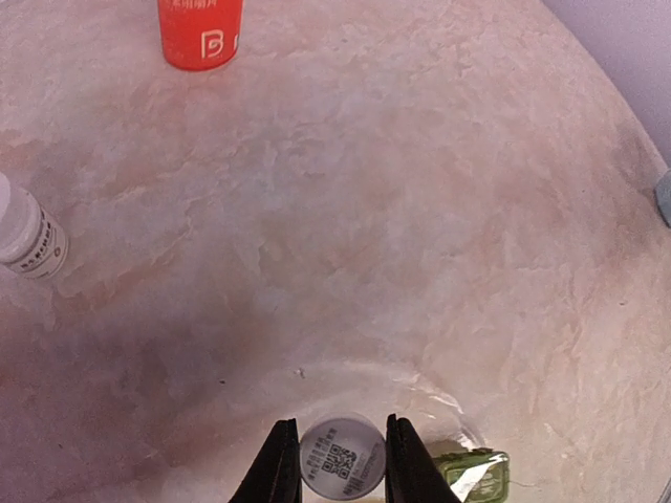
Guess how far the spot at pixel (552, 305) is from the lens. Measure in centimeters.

Approx. 22 cm.

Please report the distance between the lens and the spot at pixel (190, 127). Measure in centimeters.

Approx. 19 cm.

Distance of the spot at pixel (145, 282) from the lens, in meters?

Approx. 0.16 m.

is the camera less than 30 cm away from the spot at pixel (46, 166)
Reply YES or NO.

YES.

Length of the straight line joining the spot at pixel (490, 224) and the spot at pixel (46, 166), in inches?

Approx. 11 in.

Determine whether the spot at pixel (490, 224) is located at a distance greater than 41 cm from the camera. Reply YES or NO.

NO.

